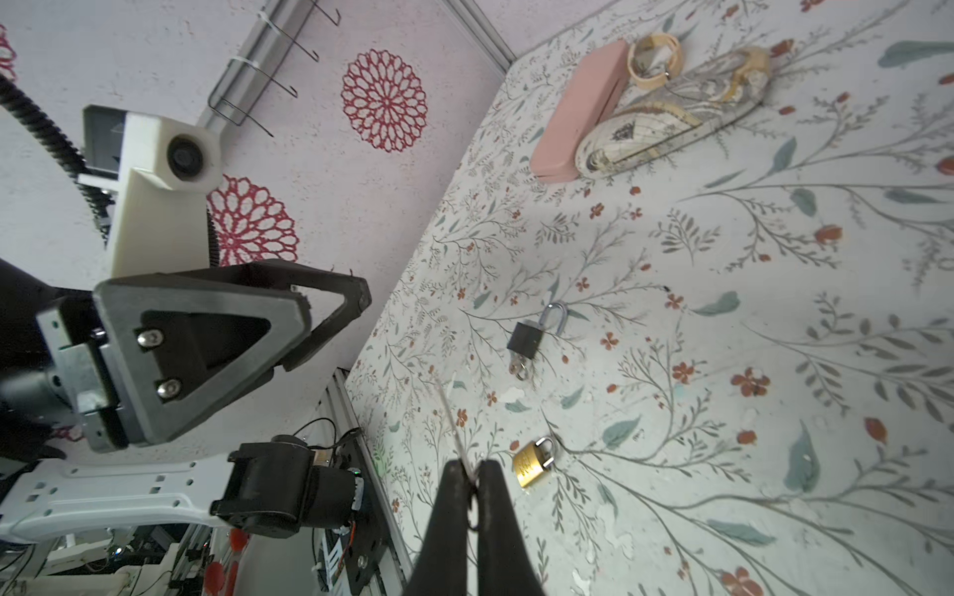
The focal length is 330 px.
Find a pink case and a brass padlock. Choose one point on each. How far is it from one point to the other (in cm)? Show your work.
Pink case: pixel (601, 77), depth ≈ 38.3 cm
Brass padlock: pixel (534, 458), depth ≈ 26.5 cm
Difference in the image plane ≈ 36.7 cm
Depth difference = 38.3 − 26.5 = 11.8 cm
Straight-line distance = √(difference in the image plane² + depth difference²) = √(36.7² + 11.8²) = 38.6 cm
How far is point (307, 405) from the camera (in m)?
0.70
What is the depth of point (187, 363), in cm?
14.5
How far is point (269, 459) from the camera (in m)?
0.36
